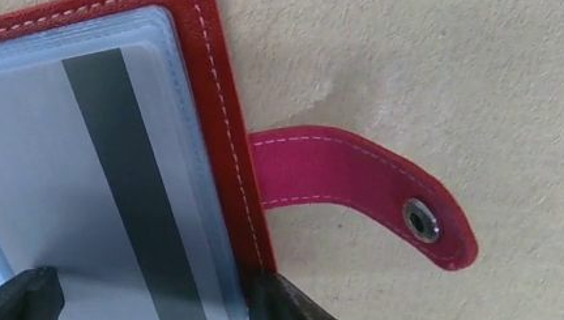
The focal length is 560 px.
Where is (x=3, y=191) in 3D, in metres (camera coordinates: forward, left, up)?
(0.124, 0.066, -0.007)

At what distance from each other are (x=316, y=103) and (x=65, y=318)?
87mm

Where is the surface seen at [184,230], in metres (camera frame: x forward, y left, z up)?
(0.134, 0.024, -0.017)

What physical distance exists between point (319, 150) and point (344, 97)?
0.01 meters

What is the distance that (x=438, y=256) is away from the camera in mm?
117

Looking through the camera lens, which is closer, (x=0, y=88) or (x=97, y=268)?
(x=0, y=88)

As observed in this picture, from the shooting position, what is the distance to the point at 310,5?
0.408ft

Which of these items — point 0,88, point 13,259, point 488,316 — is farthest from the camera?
point 488,316

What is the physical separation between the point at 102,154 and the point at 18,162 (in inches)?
0.78

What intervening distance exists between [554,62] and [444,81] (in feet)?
0.08

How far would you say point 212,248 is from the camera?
0.454ft

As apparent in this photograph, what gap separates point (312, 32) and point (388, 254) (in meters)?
0.07

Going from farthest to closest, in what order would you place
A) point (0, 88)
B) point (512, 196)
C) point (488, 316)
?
point (488, 316), point (512, 196), point (0, 88)

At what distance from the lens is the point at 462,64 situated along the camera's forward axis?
0.448 ft

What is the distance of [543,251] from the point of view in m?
0.17

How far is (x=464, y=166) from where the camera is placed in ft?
0.49

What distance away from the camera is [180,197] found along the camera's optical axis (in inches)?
5.12

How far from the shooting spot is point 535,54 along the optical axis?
138mm

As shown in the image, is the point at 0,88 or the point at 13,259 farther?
the point at 13,259

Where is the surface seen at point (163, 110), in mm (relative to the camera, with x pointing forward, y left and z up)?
(119, 26, 11)

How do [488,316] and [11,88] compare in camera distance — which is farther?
[488,316]

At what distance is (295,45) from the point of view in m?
0.13

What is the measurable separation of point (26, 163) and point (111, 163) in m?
0.02
